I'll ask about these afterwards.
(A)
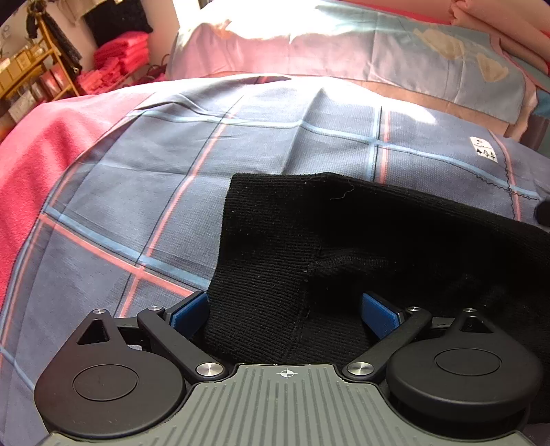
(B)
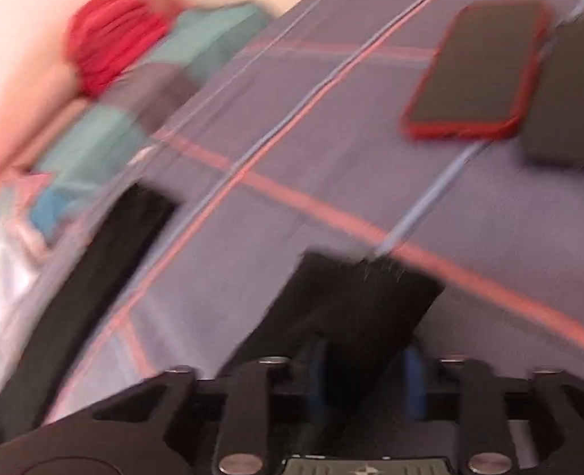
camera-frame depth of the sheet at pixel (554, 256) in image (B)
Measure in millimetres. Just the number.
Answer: 151
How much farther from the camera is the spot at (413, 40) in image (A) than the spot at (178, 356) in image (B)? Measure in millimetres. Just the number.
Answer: 217
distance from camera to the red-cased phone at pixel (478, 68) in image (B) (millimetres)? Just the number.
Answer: 247
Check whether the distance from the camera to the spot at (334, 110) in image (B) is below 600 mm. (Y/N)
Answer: Y.
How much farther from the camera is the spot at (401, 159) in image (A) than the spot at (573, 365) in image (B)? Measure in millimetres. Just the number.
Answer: 77
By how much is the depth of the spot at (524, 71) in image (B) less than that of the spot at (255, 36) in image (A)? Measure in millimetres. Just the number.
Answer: 322
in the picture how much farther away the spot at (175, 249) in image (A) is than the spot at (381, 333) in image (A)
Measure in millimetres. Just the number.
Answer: 69
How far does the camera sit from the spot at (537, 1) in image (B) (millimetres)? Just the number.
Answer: 260
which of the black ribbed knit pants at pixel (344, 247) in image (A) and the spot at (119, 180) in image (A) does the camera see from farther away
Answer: spot at (119, 180) in image (A)
